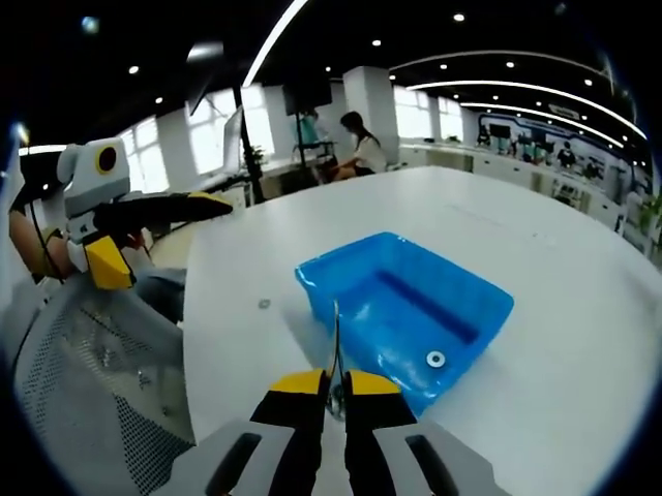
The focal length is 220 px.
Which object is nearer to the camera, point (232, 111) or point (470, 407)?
point (470, 407)

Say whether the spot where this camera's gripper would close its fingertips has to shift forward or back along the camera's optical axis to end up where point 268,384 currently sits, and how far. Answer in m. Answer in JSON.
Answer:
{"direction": "forward", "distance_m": 0.035}

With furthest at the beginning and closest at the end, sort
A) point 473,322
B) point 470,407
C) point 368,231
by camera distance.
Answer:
point 368,231 > point 473,322 > point 470,407

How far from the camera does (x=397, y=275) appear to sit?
0.25 metres

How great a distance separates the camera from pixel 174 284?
24.70 inches

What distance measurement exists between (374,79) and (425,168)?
11.617 feet

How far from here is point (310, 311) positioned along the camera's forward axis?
0.766 feet

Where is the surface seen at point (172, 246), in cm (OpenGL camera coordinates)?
(-255.1, 28.9, -274.9)

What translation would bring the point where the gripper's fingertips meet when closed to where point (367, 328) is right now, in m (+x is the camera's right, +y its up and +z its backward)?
(0.028, 0.001, -0.074)

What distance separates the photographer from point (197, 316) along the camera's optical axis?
24.3 cm

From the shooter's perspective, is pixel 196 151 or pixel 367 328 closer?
pixel 367 328

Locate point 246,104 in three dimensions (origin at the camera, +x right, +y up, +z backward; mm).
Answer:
(-1698, 3116, -3152)

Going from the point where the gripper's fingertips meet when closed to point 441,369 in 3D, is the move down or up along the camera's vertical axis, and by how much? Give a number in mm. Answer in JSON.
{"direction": "down", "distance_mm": 23}

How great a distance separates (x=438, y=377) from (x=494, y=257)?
228mm

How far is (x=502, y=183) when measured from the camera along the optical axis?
26.85 inches

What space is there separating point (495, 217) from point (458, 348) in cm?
39.2

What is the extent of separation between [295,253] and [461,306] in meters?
0.26

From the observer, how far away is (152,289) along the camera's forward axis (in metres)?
0.56

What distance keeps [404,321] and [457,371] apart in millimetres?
101

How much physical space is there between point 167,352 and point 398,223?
428 millimetres

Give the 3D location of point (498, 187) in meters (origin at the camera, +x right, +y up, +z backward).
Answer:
(0.623, 0.294, -0.619)

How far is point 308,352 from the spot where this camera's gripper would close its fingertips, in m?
0.07

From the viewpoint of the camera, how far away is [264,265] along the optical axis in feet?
1.09

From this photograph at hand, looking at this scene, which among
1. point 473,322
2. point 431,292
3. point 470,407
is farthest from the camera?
point 431,292

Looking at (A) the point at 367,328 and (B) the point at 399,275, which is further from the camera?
(B) the point at 399,275

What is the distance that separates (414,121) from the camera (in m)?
4.49

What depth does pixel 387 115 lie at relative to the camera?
336.6 cm
